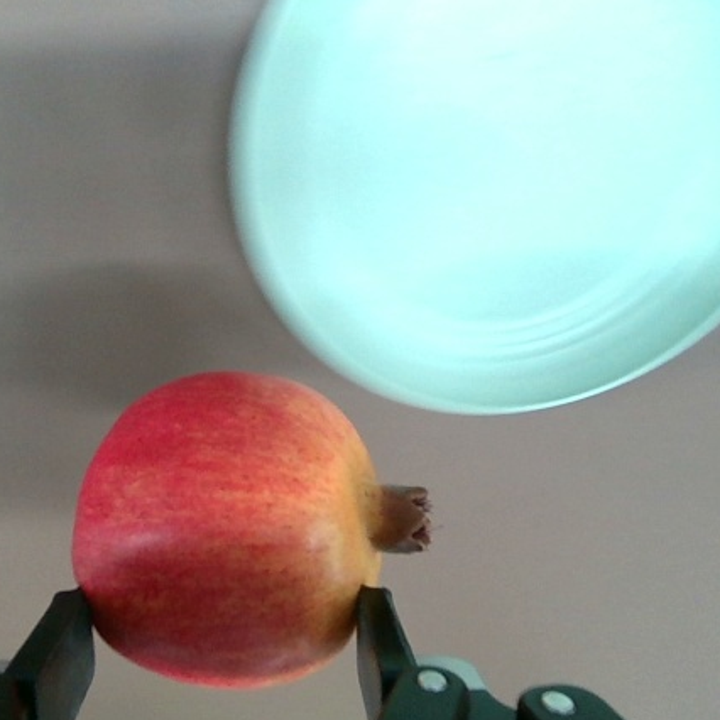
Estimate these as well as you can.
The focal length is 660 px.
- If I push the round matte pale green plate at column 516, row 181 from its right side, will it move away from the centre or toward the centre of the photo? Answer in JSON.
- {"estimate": "toward the centre"}
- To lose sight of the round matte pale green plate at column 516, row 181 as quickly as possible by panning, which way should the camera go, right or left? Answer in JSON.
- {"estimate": "left"}
